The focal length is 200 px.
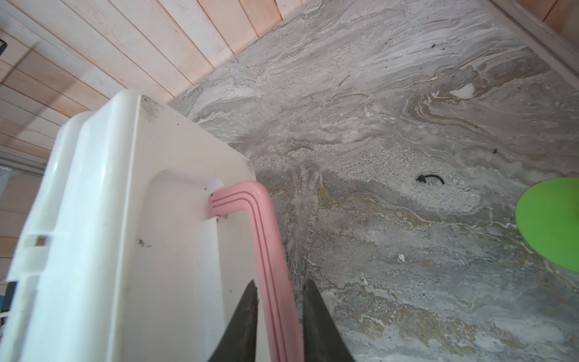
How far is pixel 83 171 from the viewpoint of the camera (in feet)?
0.359

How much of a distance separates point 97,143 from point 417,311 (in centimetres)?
28.5

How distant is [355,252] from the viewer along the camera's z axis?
234 mm

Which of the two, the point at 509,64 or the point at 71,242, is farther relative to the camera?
the point at 509,64

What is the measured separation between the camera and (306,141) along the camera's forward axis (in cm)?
31.1

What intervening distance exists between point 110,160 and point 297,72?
33.9 cm

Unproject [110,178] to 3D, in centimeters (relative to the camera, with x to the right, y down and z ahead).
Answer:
(-7.8, 0.0, 9.6)

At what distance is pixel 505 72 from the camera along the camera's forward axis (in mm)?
222

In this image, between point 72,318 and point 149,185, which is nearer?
point 72,318

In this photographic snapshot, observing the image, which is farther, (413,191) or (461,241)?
(413,191)

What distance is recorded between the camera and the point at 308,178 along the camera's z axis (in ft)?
0.952

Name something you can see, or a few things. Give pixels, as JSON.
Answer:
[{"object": "pink handle", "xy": [269, 238]}]

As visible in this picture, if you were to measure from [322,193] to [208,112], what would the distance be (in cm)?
31.7

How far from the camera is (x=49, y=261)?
101 millimetres

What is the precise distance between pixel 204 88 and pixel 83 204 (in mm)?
451

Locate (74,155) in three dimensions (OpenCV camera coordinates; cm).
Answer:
(-12.5, -1.3, 12.6)

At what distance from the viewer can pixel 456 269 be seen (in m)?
0.191

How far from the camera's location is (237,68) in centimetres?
45.3
